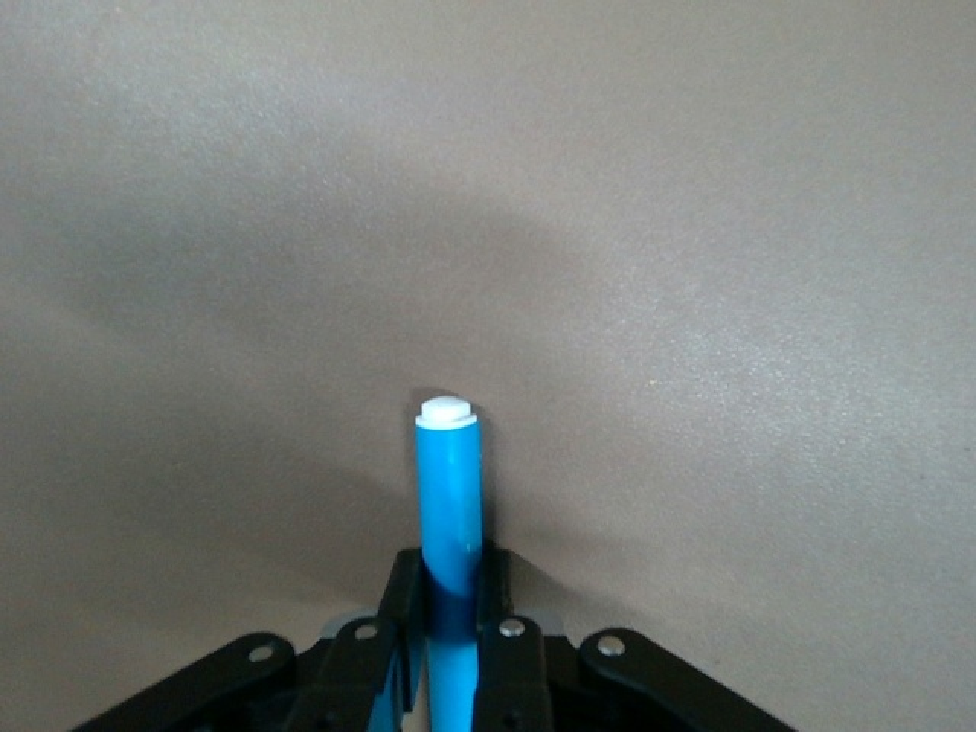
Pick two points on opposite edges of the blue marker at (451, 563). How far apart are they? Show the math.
Physical span ≈ 1.3 cm
Edge pixels: (426, 564), (478, 563)
Span in the image = sqrt((478 - 426)^2 + (564 - 563)^2) = 52 px
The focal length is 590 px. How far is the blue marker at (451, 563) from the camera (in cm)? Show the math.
Depth = focal length * physical span / span in the image = 590 * 1.3 / 52 = 14.8 cm
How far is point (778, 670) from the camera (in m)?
0.149
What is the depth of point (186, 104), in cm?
14.1
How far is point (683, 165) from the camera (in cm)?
13.6
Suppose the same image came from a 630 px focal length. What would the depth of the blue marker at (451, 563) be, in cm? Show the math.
Depth = focal length * physical span / span in the image = 630 * 1.3 / 52 = 15.8 cm
